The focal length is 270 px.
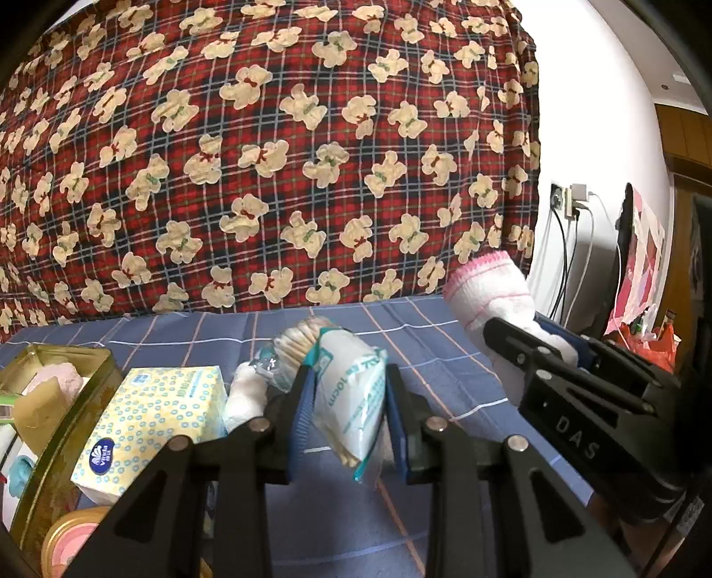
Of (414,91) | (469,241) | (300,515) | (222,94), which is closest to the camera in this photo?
(300,515)

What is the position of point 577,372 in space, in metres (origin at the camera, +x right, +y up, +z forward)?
(0.095, -0.028, 0.080)

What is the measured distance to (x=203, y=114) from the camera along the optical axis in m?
0.274

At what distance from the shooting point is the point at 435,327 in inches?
15.63

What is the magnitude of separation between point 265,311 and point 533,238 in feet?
1.965

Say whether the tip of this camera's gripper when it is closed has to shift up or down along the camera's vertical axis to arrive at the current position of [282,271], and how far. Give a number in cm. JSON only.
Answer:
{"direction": "up", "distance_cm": 8.8}

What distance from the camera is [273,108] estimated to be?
1.019ft

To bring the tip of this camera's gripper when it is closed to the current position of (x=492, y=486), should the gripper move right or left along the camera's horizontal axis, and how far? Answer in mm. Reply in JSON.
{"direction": "right", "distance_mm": 46}

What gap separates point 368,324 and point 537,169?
1.705ft

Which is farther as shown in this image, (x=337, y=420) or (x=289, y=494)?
(x=289, y=494)

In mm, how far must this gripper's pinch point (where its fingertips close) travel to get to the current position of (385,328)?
268

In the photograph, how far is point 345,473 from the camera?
6.72 inches

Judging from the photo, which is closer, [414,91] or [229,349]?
[229,349]

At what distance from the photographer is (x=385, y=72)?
0.334m

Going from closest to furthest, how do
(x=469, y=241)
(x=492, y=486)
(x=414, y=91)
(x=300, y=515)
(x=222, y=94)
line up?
(x=492, y=486) → (x=300, y=515) → (x=222, y=94) → (x=414, y=91) → (x=469, y=241)

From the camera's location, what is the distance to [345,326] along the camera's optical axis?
0.399 metres

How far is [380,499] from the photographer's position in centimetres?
14.9

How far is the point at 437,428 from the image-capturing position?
75mm

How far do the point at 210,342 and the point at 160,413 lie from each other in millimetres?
202

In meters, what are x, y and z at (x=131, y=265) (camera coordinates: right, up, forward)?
(-0.345, 0.061, 0.327)

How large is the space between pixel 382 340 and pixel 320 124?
33.3cm

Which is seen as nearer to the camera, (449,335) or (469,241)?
(449,335)

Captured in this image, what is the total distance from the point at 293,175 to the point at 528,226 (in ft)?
1.636

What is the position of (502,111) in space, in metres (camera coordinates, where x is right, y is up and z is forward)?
(0.339, 0.424, 0.414)

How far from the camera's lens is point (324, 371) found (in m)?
0.114

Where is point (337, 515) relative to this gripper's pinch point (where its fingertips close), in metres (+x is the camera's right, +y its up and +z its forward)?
(-0.007, -0.102, 0.006)

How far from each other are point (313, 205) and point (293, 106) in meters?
0.165
